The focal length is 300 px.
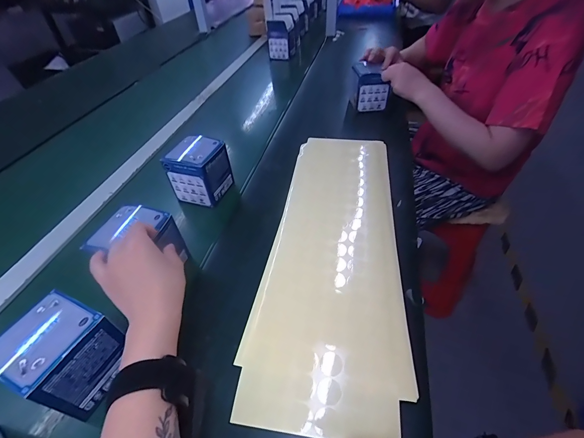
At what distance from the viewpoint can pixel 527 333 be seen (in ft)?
3.871

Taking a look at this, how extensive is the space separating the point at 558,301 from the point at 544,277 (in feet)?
0.723

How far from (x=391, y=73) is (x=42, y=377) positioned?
30.42 inches

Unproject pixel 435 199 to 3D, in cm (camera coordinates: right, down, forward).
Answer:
(39.0, -5.4, 80.1)

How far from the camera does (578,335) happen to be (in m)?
1.124

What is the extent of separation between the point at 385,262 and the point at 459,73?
628mm

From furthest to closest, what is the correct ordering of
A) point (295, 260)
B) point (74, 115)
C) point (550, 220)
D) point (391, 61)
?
point (550, 220) → point (74, 115) → point (391, 61) → point (295, 260)

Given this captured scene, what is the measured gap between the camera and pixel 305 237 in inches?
18.53

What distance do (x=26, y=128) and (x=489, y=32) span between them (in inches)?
50.13

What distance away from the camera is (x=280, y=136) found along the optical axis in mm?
733

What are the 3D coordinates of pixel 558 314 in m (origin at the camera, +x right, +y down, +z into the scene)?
(1.059, 0.378, 1.172)

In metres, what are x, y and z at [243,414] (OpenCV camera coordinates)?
(-0.050, 0.201, 0.304)

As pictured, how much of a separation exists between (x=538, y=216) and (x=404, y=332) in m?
1.446

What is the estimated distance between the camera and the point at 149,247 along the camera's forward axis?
0.970ft

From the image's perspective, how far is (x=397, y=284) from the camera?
1.311ft

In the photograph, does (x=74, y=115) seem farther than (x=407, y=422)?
Yes

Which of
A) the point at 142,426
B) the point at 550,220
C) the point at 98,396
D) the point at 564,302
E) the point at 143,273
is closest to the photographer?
the point at 142,426

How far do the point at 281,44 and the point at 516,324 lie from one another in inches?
56.37

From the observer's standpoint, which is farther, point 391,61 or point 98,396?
point 391,61

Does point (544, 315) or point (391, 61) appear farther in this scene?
point (544, 315)

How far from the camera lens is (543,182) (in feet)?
4.253

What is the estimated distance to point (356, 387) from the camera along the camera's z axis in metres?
0.310

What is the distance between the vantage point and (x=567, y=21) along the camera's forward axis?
49.9cm
